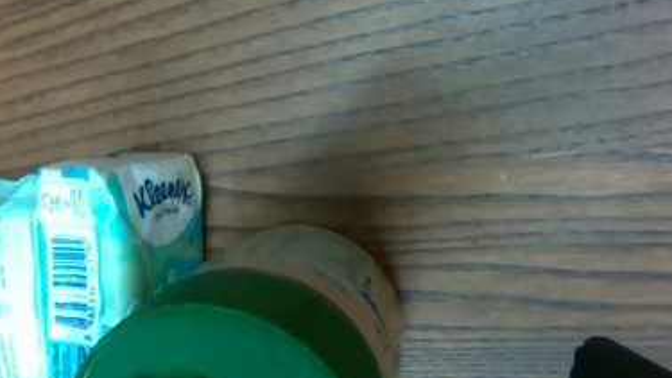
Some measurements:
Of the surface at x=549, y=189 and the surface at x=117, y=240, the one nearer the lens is the surface at x=117, y=240.
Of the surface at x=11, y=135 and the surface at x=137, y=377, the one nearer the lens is the surface at x=137, y=377.
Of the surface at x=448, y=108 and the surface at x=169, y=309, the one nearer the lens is the surface at x=169, y=309.
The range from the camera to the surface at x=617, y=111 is 174 mm.
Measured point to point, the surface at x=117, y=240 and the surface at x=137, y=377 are 50 mm apart.
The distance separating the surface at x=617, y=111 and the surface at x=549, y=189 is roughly 29 mm.
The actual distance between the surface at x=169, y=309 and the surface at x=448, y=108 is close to 108 mm.
